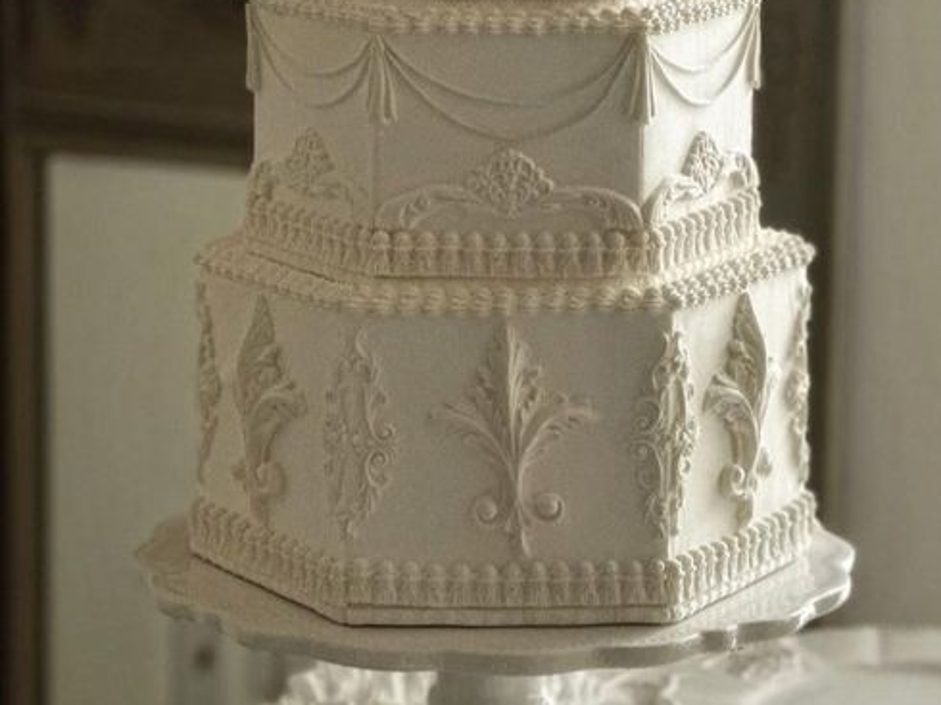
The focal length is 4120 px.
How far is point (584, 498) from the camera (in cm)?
174.0
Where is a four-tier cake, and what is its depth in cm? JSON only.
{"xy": [506, 166], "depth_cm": 172.9}
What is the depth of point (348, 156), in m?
1.746
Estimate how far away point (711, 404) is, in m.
1.775
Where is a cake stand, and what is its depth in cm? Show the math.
Location: (496, 686)
Opposite edges: (162, 606), (836, 606)
Span in pixels = 836 − 162 = 674 px
Physical span ≈ 29.3 cm
Depth = focal length × physical span ÷ span in pixels = 4120 × 29.3 ÷ 674 = 179.1 cm
